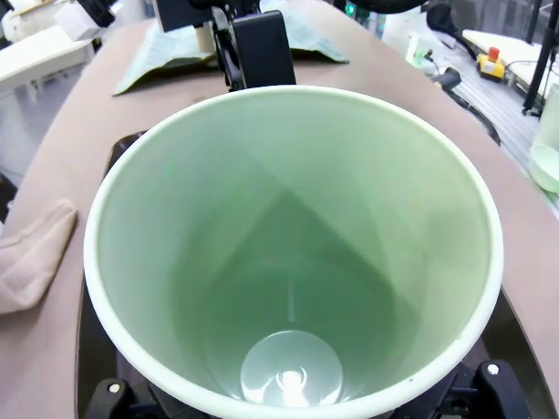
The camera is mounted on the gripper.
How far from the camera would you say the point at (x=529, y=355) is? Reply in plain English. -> Looks like 0.152 metres.
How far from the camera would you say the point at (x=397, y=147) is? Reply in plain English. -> Looks like 0.115 metres.
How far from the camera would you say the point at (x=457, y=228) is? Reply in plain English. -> Looks like 0.095 metres.
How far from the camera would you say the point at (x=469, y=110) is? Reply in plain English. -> Looks like 0.688 metres.
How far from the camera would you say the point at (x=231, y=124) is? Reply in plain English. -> Looks like 0.122 metres.
